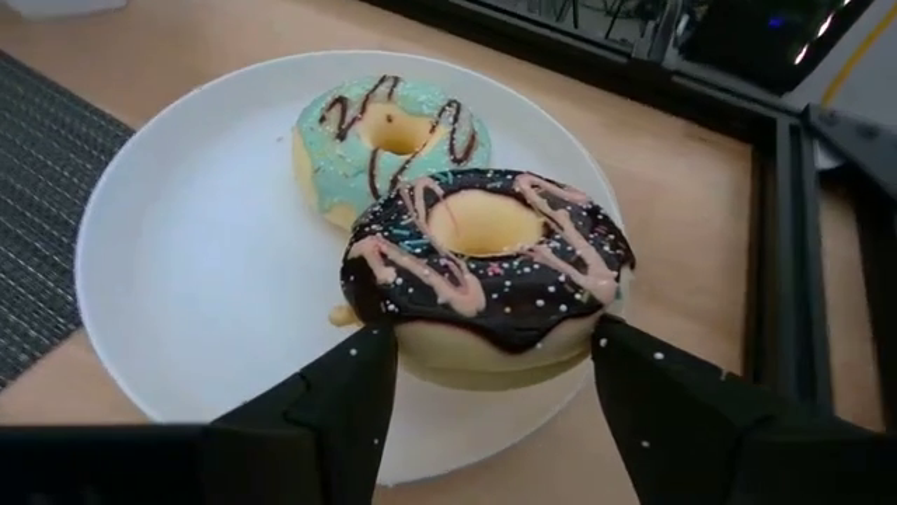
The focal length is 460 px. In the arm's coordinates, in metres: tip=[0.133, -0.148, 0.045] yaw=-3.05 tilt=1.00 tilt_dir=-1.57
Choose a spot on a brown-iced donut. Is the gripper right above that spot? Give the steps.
Brown-iced donut: pixel (482, 274)
Where the gripper would land: (494, 332)
Error right in the picture ≈ -0.005 m
Error up in the picture ≈ 0.007 m
Picture right, in the arm's axes = (cos(yaw), sin(yaw)) = (cos(-3.05), sin(-3.05)) = (-0.996, -0.091)
Picture up, in the arm's axes = (-sin(yaw), cos(yaw)) = (0.091, -0.996)
Move = error right · picture right + error up · picture up = -0.005 · (-0.996, -0.091) + 0.007 · (0.091, -0.996) = (0.006, -0.007) m
Target = tip + move = (0.133, -0.148) + (0.006, -0.007) = (0.139, -0.155) m
Distance to move = √(0.006² + (-0.007)²) = 0.009 m
Lined up (within 0.02 m)? 0.009 < 0.02, so yes
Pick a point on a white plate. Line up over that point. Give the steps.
White plate: pixel (196, 253)
Where the gripper would land: (494, 332)
Error right in the picture ≈ -0.099 m
Error up in the picture ≈ 0.049 m
Picture right, in the arm's axes = (cos(yaw), sin(yaw)) = (cos(-3.05), sin(-3.05)) = (-0.996, -0.091)
Picture up, in the arm's axes = (-sin(yaw), cos(yaw)) = (0.091, -0.996)
Move = error right · picture right + error up · picture up = -0.099 · (-0.996, -0.091) + 0.049 · (0.091, -0.996) = (0.103, -0.040) m
Target = tip + move = (0.133, -0.148) + (0.103, -0.040) = (0.236, -0.188) m
Distance to move = √(0.103² + (-0.040)²) = 0.110 m
Already lined up (within 0.02 m)? 0.110 ≥ 0.02, so no
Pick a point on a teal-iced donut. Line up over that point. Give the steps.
Teal-iced donut: pixel (386, 140)
Where the gripper would land: (494, 332)
Error right in the picture ≈ -0.034 m
Error up in the picture ≈ 0.105 m
Picture right, in the arm's axes = (cos(yaw), sin(yaw)) = (cos(-3.05), sin(-3.05)) = (-0.996, -0.091)
Picture up, in the arm's axes = (-sin(yaw), cos(yaw)) = (0.091, -0.996)
Move = error right · picture right + error up · picture up = -0.034 · (-0.996, -0.091) + 0.105 · (0.091, -0.996) = (0.043, -0.101) m
Target = tip + move = (0.133, -0.148) + (0.043, -0.101) = (0.176, -0.249) m
Distance to move = √(0.043² + (-0.101)²) = 0.110 m
Already lined up (within 0.02 m)? 0.110 ≥ 0.02, so no
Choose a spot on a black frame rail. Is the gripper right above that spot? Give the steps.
Black frame rail: pixel (785, 211)
Where the gripper would land: (494, 332)
Error right in the picture ≈ 0.168 m
Error up in the picture ≈ 0.104 m
Picture right, in the arm's axes = (cos(yaw), sin(yaw)) = (cos(-3.05), sin(-3.05)) = (-0.996, -0.091)
Picture up, in the arm's axes = (-sin(yaw), cos(yaw)) = (0.091, -0.996)
Move = error right · picture right + error up · picture up = 0.168 · (-0.996, -0.091) + 0.104 · (0.091, -0.996) = (-0.158, -0.119) m
Target = tip + move = (0.133, -0.148) + (-0.158, -0.119) = (-0.025, -0.267) m
Distance to move = √((-0.158)² + (-0.119)²) = 0.198 m
Lined up (within 0.02 m)? 0.198 ≥ 0.02, so no
